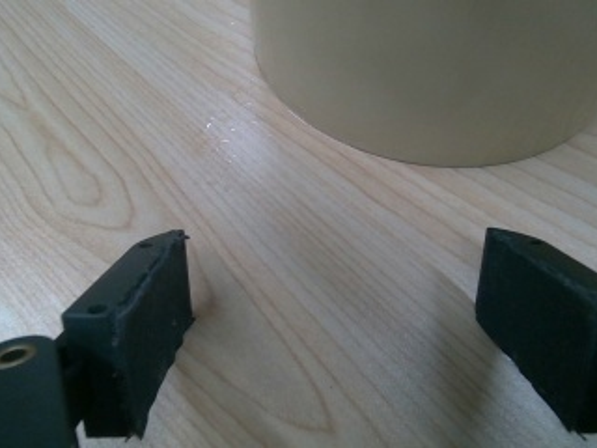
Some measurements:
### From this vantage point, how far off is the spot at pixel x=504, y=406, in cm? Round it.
around 9 centimeters

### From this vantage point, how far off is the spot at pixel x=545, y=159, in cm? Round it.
around 13 centimeters

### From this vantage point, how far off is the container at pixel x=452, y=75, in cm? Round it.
around 10 centimeters

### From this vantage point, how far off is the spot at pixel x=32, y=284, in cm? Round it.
around 11 centimeters

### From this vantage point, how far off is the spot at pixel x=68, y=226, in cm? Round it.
around 12 centimeters

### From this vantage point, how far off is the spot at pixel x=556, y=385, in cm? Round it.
around 7 centimeters

